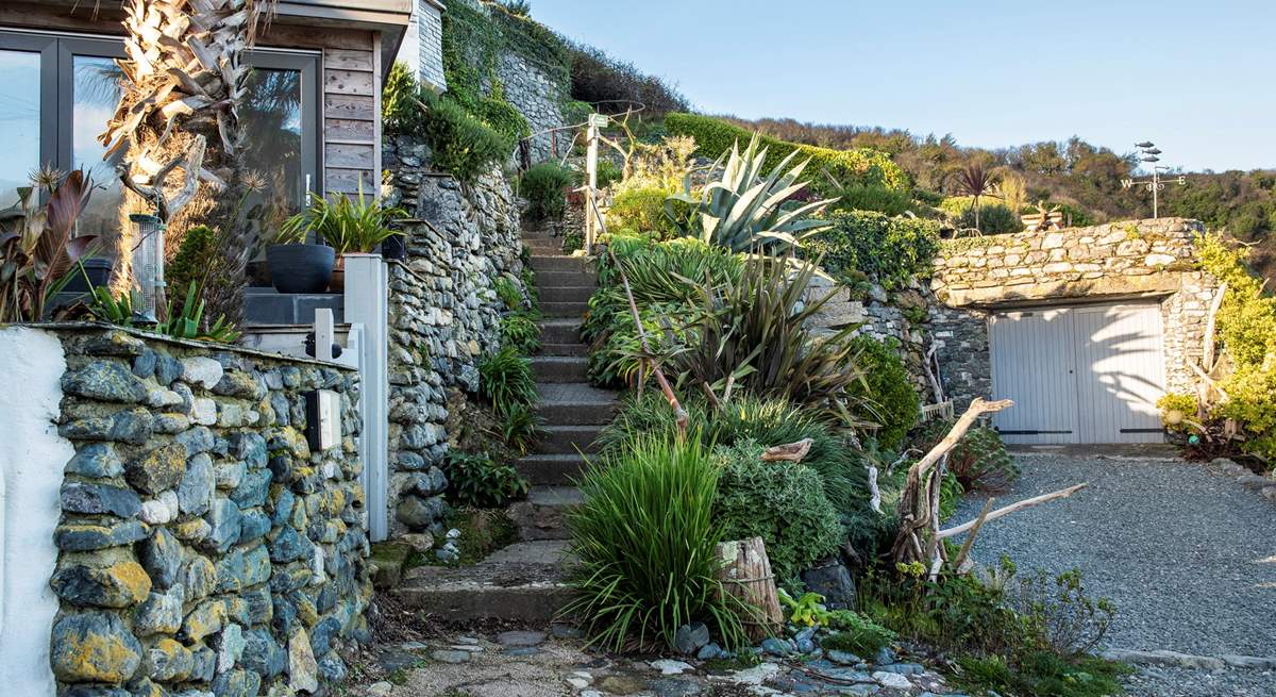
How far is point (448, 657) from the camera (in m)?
3.906
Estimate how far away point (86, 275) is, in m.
3.904
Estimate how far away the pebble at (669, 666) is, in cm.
388.2
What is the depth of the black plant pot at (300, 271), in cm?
498.4
